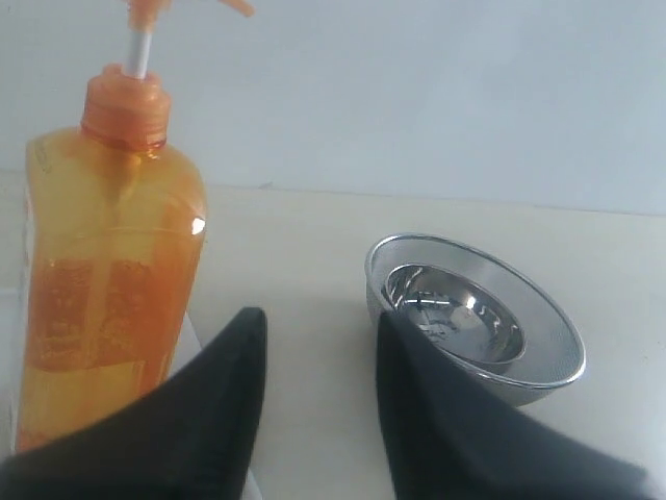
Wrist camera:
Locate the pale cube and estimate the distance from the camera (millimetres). I don't see the pale cube anywhere in the frame.
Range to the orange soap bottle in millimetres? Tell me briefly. 235 mm or so.
